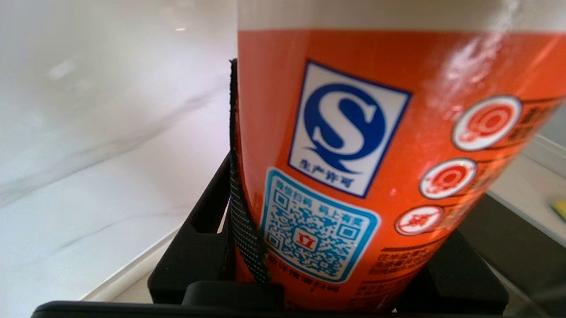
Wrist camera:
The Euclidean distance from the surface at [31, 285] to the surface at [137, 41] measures 426 mm.
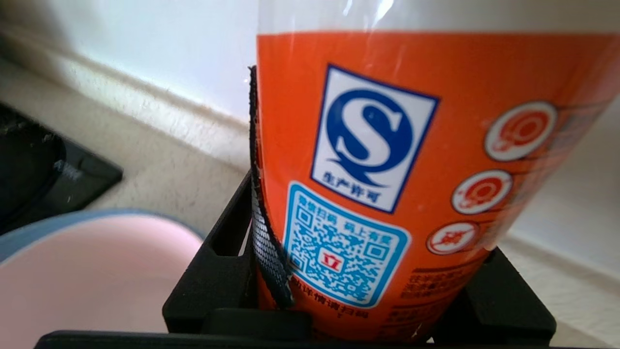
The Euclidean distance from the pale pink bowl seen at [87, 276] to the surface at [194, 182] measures 111 mm.
